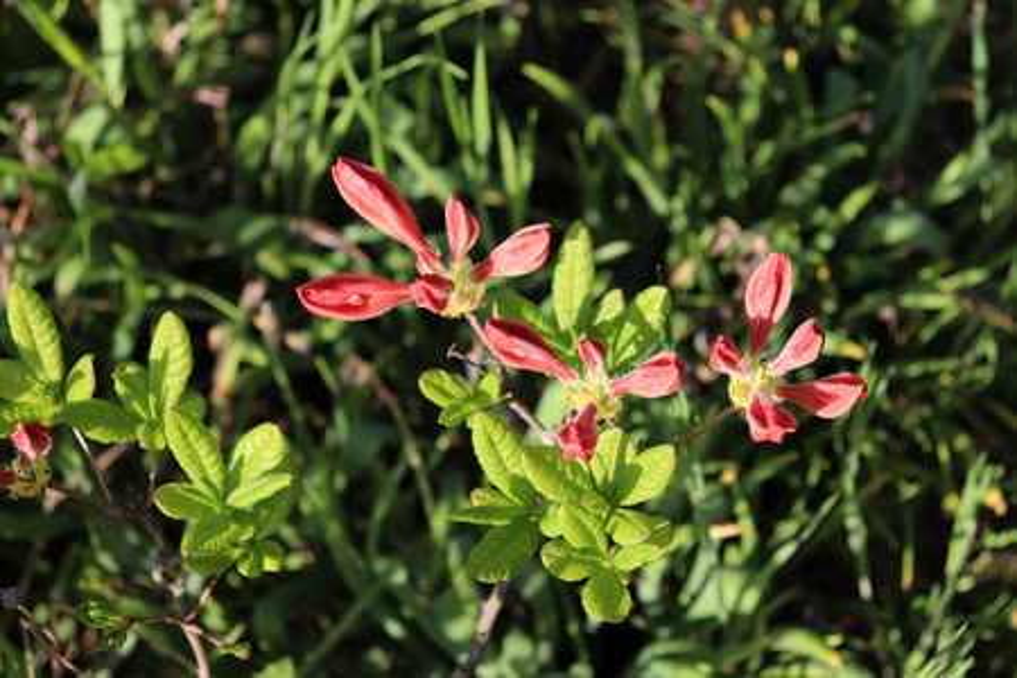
how far the pink azalea flower near 432,270 from the young leaf near 575,281
Use a full sentence.
The distance separating the pink azalea flower near 432,270 and the young leaf near 575,281 is roughly 0.056 m.
Determine the length of the pink azalea flower near 432,270. Use a full sentence.
In the real world, the longest dimension of the pink azalea flower near 432,270 is about 0.079 m.
Measure the width of the red flower petal near 351,297 from the image. Use a full sentence.
The real width of the red flower petal near 351,297 is roughly 0.014 m.
Longest visible extent of the red flower petal near 351,297? Use a full sentence.
Measured along its longest side, the red flower petal near 351,297 is about 0.037 m.
